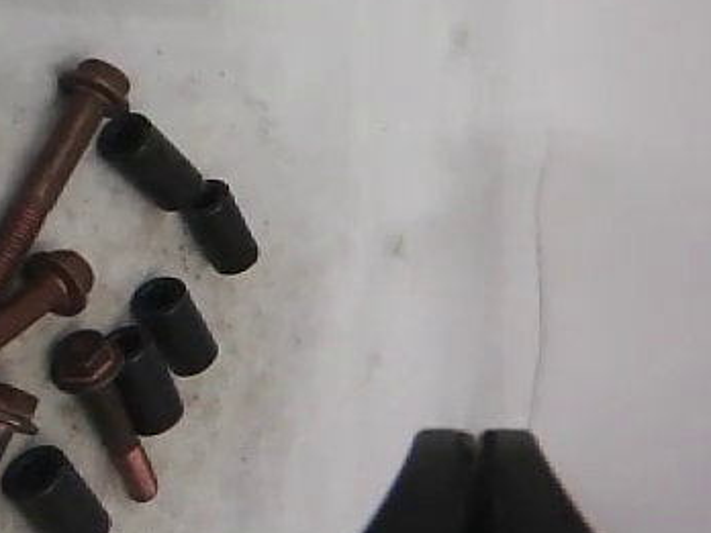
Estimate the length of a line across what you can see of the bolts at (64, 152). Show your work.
Actual size ≈ 7.0 cm
Endpoints: (0, 294), (105, 63)
Size in the image = √((105 − 0)² + (294 − 63)²) = 254 px
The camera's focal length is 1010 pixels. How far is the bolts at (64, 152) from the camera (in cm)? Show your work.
Distance = focal length × actual size / size in the image = 1010 × 7.0 / 254 = 27.8 cm
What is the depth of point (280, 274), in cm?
42.3
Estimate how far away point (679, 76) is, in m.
0.734
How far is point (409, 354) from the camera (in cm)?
57.9
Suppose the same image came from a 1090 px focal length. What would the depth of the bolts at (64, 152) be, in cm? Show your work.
Distance = focal length × actual size / size in the image = 1090 × 7.0 / 254 = 30.0 cm
